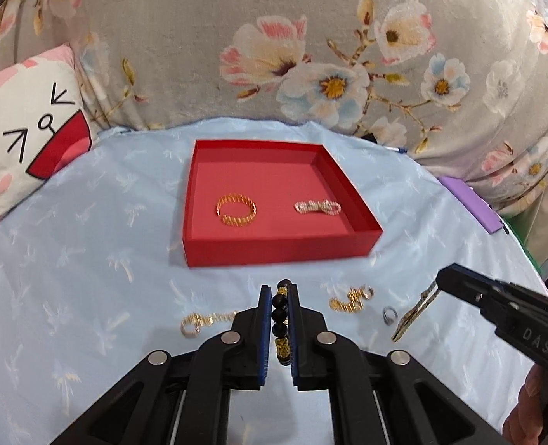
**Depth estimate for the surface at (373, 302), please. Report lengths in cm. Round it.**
Around 26cm.

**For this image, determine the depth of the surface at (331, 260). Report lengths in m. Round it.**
0.30m from the camera.

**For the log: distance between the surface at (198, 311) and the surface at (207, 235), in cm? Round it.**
Estimated: 11cm.

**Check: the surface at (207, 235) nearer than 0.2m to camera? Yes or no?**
no

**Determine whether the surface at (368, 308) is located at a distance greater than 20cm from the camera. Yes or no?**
yes

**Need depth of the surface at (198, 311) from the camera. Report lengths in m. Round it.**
It's roughly 0.22m from the lens.

